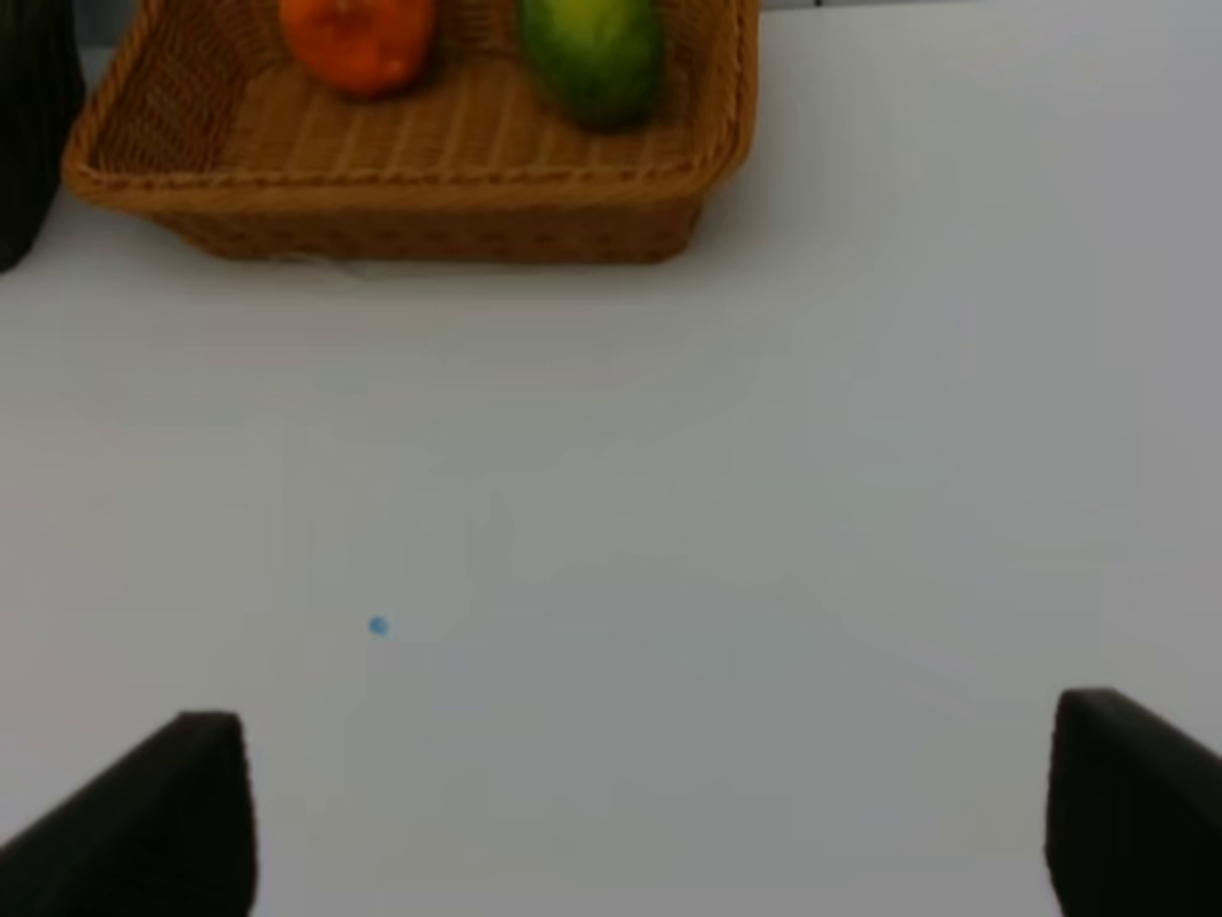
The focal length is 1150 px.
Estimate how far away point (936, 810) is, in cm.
35.7
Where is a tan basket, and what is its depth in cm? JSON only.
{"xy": [205, 134], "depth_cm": 57.0}
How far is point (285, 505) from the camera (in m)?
0.458
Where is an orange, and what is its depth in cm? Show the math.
Location: (363, 46)
Edges: (293, 49), (428, 49)
Size in pixels = 428 - 293 = 135 px
True size ≈ 6.5 cm
Depth = focal length × true size / size in pixels = 1150 × 6.5 / 135 = 55.4 cm
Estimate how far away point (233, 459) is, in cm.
47.5
